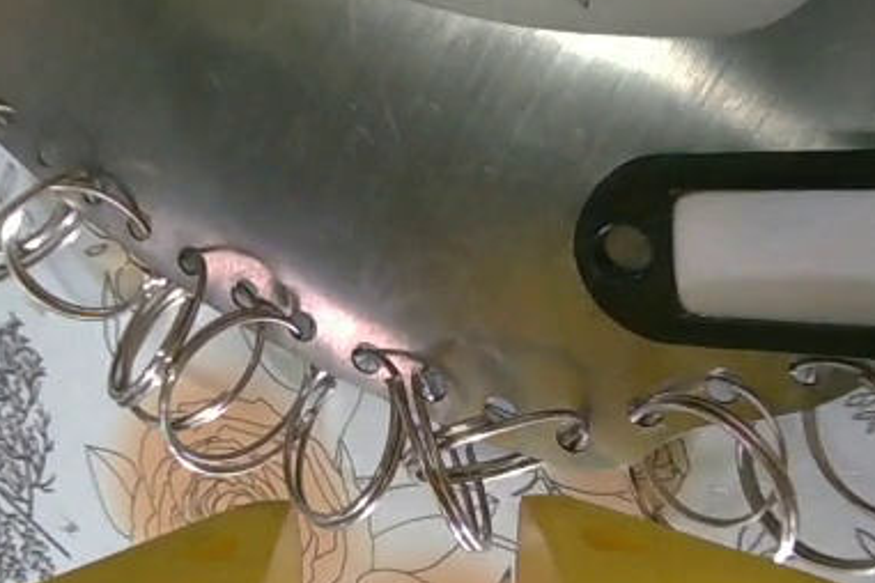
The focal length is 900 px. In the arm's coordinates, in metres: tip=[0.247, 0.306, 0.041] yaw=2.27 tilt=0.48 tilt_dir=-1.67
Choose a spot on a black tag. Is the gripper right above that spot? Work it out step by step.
Black tag: at (807, 255)
Where the gripper would land: (479, 448)
Error right in the image ≈ 0.039 m
Error up in the image ≈ 0.029 m
Image right, in the arm's axes = (cos(yaw), sin(yaw)) = (cos(2.27), sin(2.27)) = (-0.644, 0.765)
Image up, in the arm's axes = (-sin(yaw), cos(yaw)) = (-0.765, -0.644)
Move = error right × image right + error up × image up = 0.039 × (-0.644, 0.765) + 0.029 × (-0.765, -0.644) = (-0.047, 0.011) m
Target = tip + move = (0.247, 0.306) + (-0.047, 0.011) = (0.200, 0.317) m
Distance to move = √((-0.047)² + 0.011²) = 0.048 m
Lined up (within 0.02 m)? 0.048 ≥ 0.02, so no
